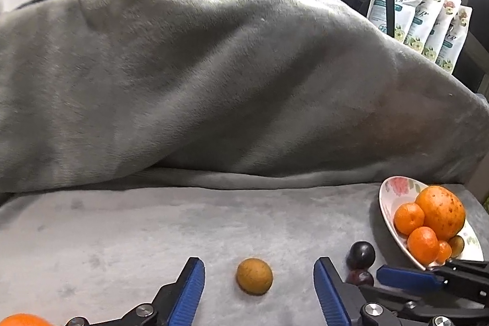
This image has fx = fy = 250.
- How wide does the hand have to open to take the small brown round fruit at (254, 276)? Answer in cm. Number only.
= 2.8
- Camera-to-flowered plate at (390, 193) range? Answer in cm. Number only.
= 27.1
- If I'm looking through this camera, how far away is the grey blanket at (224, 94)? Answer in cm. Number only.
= 18.2
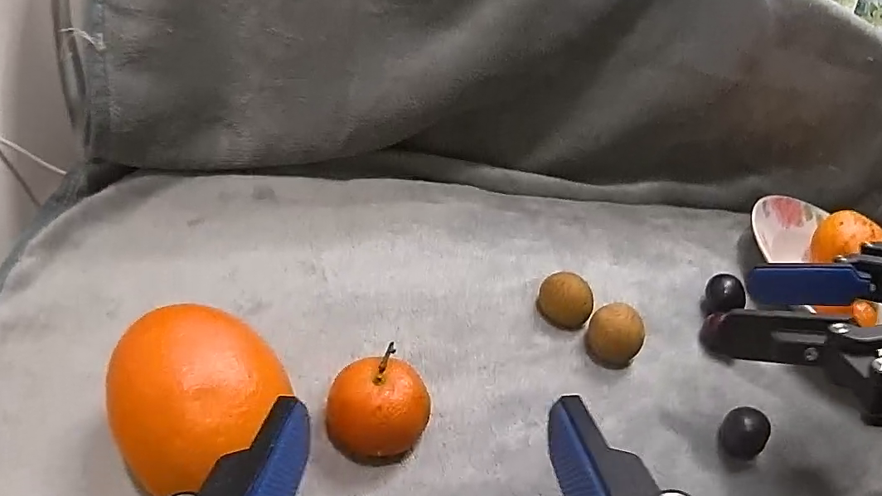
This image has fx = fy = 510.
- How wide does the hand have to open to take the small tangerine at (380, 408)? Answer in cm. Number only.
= 4.1
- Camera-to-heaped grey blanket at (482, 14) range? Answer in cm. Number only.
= 24.9
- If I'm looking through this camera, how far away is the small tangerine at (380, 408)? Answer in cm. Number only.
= 16.8
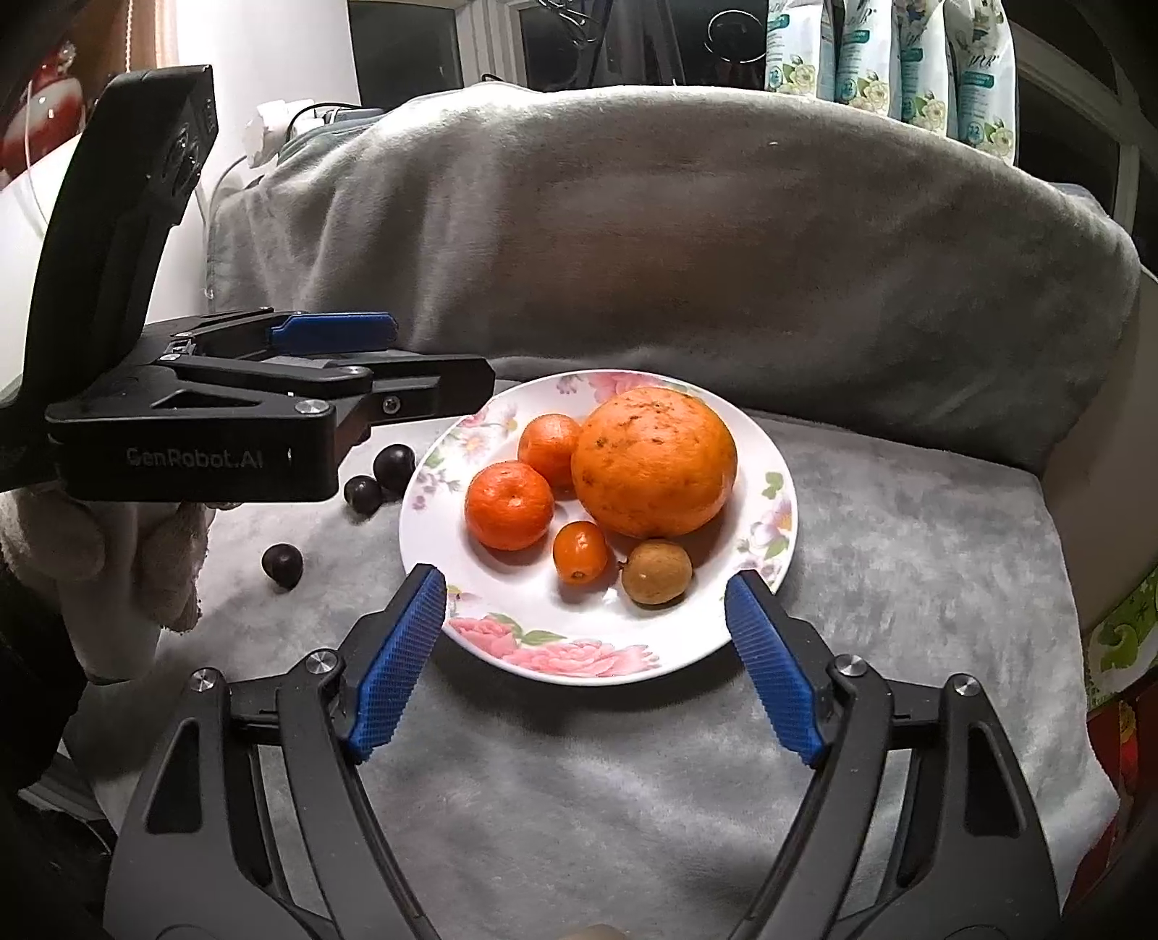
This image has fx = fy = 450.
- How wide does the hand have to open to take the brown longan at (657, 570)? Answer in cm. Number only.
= 2.9
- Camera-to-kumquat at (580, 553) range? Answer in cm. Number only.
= 18.0
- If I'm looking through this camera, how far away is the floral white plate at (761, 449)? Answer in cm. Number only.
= 20.5
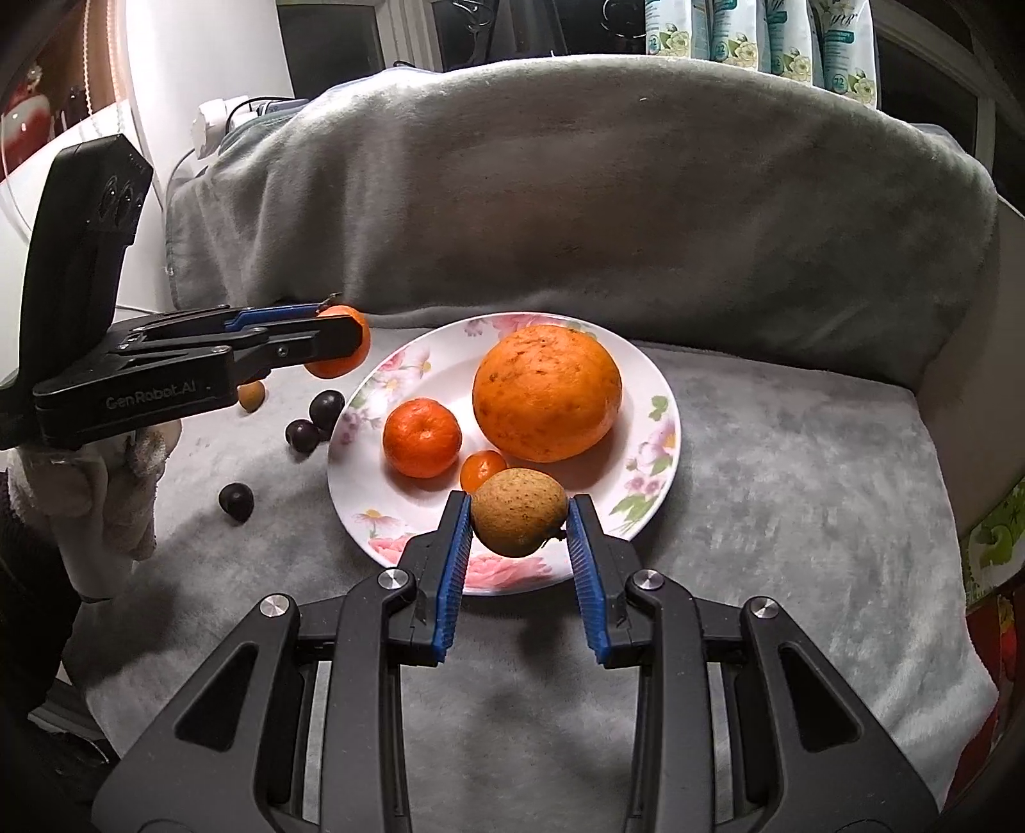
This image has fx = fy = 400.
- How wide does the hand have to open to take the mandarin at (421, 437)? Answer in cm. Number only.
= 4.1
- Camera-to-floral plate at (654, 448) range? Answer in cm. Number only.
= 17.4
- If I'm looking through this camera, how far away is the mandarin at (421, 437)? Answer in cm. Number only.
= 18.8
